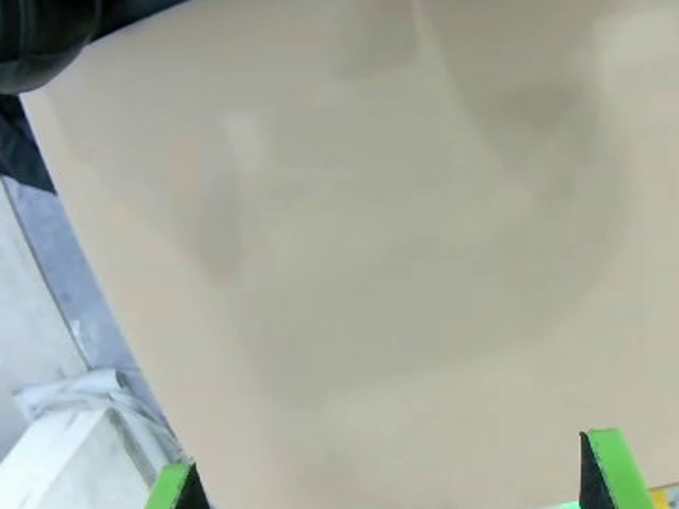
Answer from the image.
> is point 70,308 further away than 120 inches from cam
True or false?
false
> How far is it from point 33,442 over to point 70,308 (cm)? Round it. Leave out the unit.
39
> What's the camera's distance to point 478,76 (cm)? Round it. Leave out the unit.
34
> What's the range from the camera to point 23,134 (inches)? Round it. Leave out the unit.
32
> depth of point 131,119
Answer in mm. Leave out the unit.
389
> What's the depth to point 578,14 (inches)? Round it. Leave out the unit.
13
